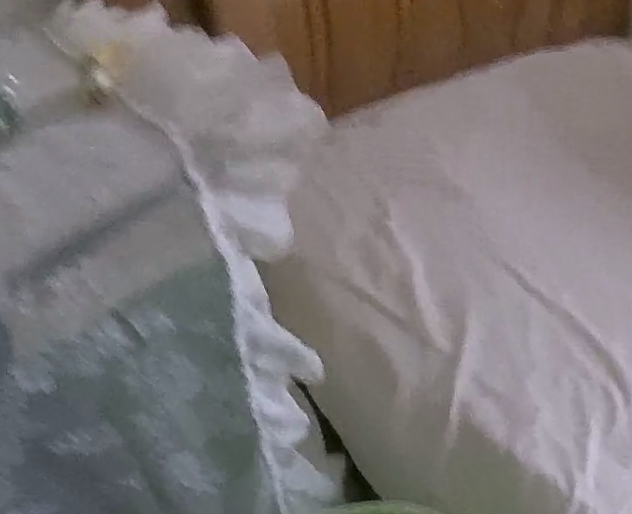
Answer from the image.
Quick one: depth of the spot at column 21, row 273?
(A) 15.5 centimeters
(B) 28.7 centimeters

(B)

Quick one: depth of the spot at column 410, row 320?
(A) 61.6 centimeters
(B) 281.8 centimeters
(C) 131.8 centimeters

(A)

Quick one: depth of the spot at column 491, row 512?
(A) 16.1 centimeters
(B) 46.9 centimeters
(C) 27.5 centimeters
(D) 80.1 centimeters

(B)

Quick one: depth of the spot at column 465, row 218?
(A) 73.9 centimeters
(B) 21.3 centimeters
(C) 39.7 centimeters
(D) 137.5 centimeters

(A)

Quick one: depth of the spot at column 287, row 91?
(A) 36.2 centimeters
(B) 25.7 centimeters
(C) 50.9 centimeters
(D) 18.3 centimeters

(A)

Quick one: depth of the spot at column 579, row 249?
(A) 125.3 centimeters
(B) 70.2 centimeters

(B)

